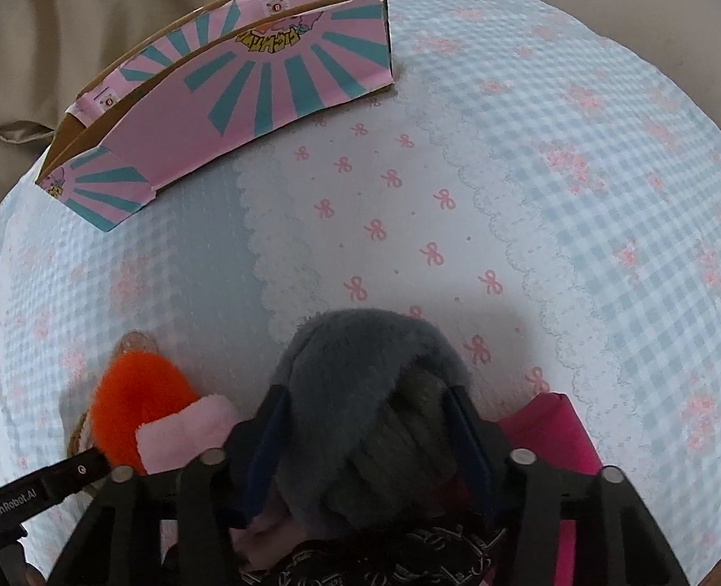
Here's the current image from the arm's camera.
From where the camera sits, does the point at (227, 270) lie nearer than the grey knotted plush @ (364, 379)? no
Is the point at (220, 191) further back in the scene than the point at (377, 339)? yes
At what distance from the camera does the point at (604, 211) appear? 16.0 cm
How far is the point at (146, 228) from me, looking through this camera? 21.6 cm
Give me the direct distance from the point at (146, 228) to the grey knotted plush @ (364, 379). 22.4 cm
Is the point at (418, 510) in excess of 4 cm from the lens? yes
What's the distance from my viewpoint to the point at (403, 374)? 10.3 cm
